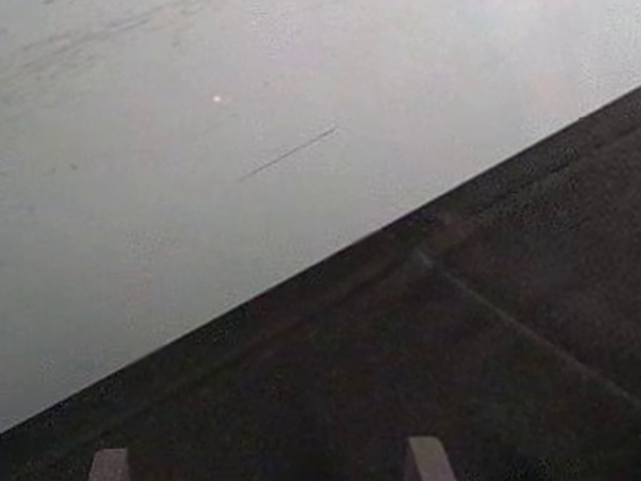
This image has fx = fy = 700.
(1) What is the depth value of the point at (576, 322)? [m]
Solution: 0.363 meters
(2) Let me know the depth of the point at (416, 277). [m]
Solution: 0.421 meters
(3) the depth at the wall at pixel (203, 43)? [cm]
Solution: 68.2 centimeters
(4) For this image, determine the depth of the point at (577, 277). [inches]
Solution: 15.2 inches
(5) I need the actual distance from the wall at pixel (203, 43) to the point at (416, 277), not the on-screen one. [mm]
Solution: 382 millimeters
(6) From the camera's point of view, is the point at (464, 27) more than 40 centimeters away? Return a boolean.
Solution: True
